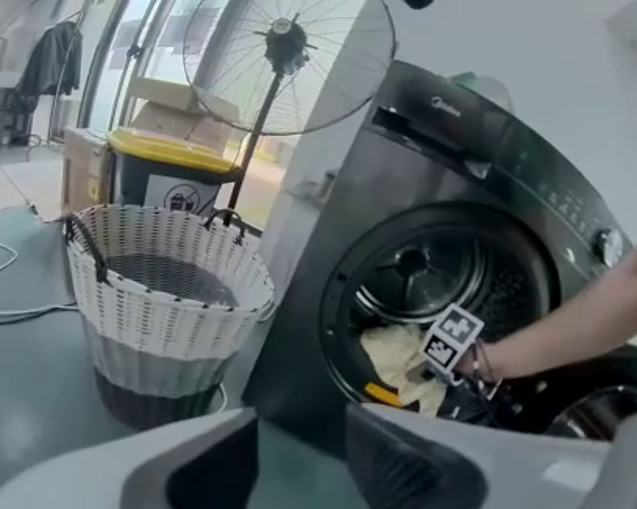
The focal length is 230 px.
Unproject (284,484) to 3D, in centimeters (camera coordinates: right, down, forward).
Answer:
(-6.2, 51.5, 37.6)

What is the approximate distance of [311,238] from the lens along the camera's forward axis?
1.309 feet

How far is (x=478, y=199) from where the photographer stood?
0.317 m

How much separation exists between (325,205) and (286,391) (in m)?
0.406

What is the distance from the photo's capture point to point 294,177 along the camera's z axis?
1.091m

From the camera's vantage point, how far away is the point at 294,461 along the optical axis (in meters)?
0.437

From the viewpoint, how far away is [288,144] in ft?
4.555

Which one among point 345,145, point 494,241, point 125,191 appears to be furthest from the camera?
point 345,145

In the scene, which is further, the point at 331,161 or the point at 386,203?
the point at 331,161

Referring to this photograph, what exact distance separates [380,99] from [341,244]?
0.232 m

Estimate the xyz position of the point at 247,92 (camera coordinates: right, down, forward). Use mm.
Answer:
(-400, -998, 1287)

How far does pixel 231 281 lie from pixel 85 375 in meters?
0.457

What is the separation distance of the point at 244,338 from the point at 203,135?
1103 mm

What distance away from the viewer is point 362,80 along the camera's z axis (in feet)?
3.046

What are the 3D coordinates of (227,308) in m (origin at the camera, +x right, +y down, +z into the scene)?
(-0.121, 0.070, 0.292)

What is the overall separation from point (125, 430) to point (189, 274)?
0.426m

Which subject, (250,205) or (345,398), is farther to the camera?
(250,205)

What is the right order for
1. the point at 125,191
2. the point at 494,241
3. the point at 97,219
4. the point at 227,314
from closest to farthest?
the point at 227,314 < the point at 494,241 < the point at 97,219 < the point at 125,191

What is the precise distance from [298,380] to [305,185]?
0.768 metres

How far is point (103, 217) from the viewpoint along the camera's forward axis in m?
0.407

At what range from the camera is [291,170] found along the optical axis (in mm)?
1088

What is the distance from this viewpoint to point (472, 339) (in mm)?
315
